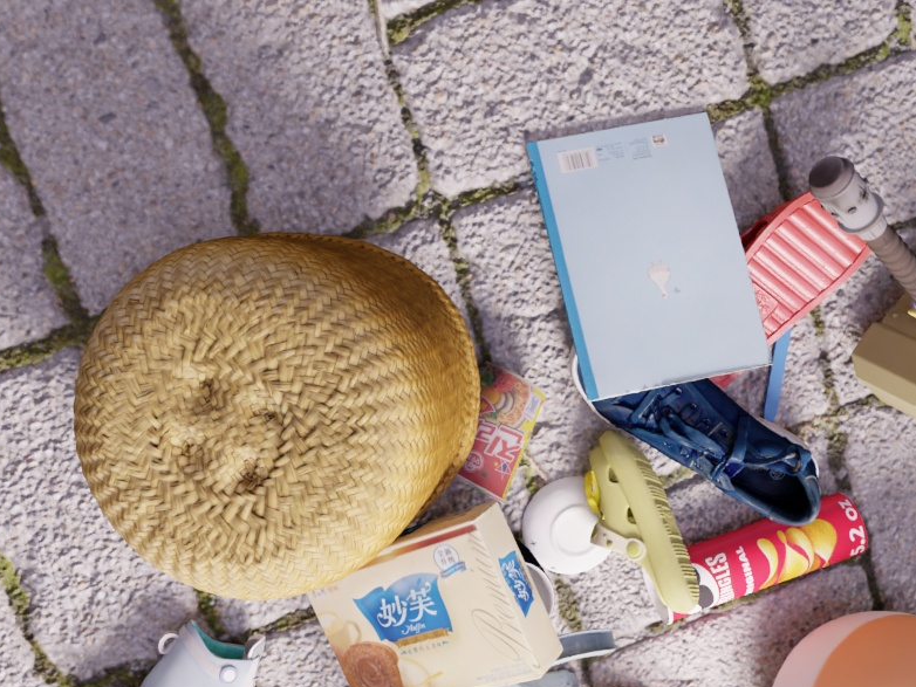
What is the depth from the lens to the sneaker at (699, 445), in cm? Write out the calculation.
Opposite edges: (602, 399), (809, 523)
Real span across the line of sight ≈ 23.0 cm
Apparent span = √((809 - 602)² + (523 - 399)²) = 241 px
Focal length ≈ 1070 px
Distance = focal length × real span / apparent span = 1070 × 23.0 / 241 = 102.1 cm
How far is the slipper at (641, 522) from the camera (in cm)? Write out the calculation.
Opposite edges: (608, 430), (680, 614)
Real span across the line of sight ≈ 19.3 cm
Apparent span = √((680 - 608)² + (614 - 430)²) = 198 px
Distance = focal length × real span / apparent span = 1070 × 19.3 / 198 = 104.3 cm
